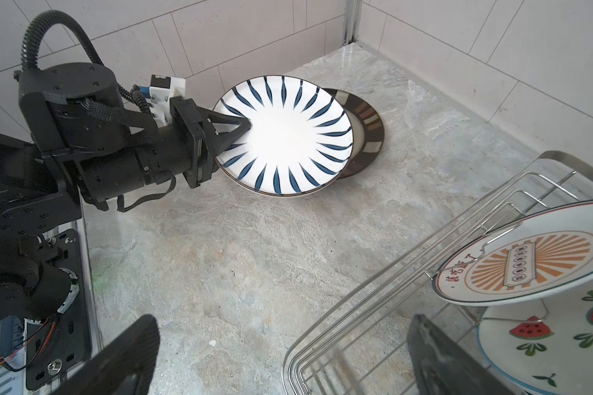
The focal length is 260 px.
[request] Quick one: fingertip distance to the sunburst plate seen at <530, 253>?
[1] 124.5 centimeters
[2] 31.8 centimeters
[3] 63.0 centimeters
[reply] [2] 31.8 centimeters
[request] Is the tool tip left of the dish rack seen at <571, 161>?
[1] Yes
[2] No
[reply] [1] Yes
